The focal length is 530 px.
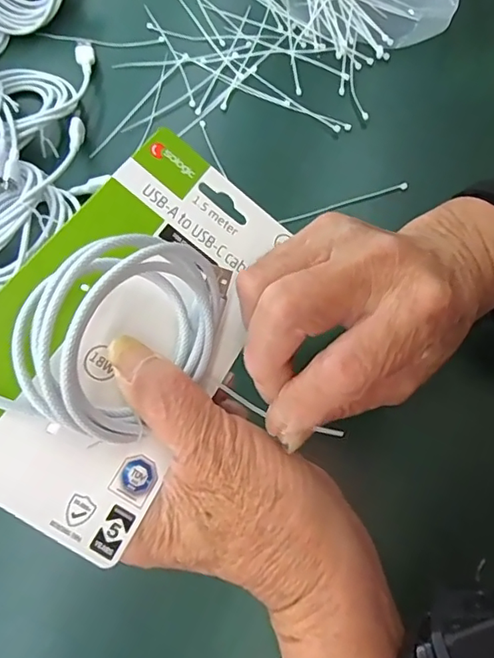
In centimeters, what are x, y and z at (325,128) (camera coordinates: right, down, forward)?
(6.1, -15.5, 39.3)

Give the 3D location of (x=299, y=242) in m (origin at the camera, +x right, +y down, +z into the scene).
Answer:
(0.023, -0.039, 0.234)

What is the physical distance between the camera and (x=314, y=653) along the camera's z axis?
22.1 cm

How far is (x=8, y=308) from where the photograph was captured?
218 millimetres

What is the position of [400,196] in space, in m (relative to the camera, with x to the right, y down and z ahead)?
(0.112, -0.097, 0.374)

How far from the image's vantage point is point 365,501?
1.254ft

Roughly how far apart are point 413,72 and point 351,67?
49mm

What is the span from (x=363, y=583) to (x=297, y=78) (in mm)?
351

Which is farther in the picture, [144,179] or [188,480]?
[144,179]

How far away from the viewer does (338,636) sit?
21.9 cm

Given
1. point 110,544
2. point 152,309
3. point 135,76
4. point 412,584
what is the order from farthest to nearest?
point 135,76 > point 412,584 > point 152,309 > point 110,544

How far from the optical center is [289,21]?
1.367 feet

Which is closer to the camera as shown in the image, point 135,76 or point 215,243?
point 215,243

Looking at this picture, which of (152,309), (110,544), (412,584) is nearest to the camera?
(110,544)

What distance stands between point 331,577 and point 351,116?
0.317m

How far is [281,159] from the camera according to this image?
0.391 metres

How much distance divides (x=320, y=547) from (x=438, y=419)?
19.0 cm

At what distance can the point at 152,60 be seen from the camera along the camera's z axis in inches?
16.68

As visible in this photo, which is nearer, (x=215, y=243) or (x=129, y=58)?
(x=215, y=243)

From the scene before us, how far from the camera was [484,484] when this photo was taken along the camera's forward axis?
1.188ft

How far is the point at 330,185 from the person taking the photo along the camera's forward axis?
0.385m

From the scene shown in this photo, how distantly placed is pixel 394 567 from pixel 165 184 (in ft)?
0.923

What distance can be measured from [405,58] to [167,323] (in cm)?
30.6
